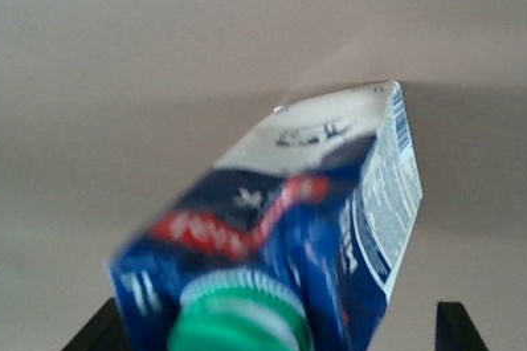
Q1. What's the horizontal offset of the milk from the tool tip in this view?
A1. Lining my fingers up with the milk takes a sideways move of 2 millimetres right.

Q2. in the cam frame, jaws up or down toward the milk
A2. Seen from the hand camera, aiming at the milk calls for a shift up.

